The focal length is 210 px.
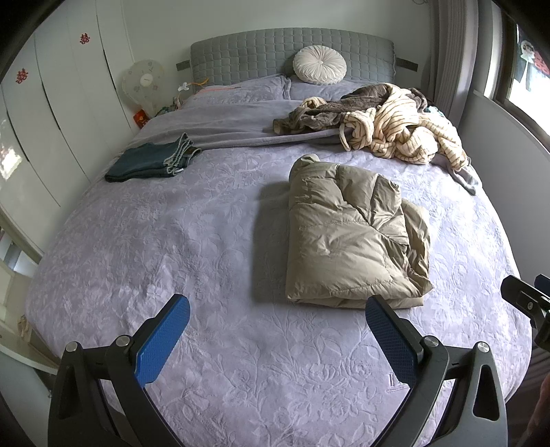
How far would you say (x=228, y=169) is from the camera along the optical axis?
686mm

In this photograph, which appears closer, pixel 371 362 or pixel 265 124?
pixel 371 362

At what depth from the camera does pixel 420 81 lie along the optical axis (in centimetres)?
118.5

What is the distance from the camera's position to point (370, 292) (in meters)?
0.324

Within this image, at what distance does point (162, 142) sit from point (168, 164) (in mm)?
259

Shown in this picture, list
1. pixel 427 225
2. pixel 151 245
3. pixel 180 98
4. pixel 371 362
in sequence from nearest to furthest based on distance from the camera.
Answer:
pixel 371 362 → pixel 427 225 → pixel 151 245 → pixel 180 98

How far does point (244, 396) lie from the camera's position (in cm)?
28.8

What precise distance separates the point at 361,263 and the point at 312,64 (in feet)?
4.690

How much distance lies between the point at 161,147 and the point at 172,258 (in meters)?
0.581

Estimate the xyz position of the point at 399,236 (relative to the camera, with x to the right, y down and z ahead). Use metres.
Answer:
(0.243, 0.008, 0.365)

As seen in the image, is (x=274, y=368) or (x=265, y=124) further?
(x=265, y=124)

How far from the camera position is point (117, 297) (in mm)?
411

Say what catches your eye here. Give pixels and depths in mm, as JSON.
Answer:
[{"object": "folded tan puffer jacket", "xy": [354, 237], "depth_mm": 370}, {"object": "bed", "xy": [172, 241], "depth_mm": 510}, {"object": "round white cushion", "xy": [320, 64], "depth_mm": 1095}]

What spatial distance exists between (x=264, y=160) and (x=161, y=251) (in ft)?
1.463

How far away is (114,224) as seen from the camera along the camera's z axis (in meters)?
0.566

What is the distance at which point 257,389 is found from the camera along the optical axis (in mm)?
298

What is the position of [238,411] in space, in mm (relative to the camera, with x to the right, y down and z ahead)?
(-66, 315, 270)

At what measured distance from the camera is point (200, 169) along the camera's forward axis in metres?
0.702
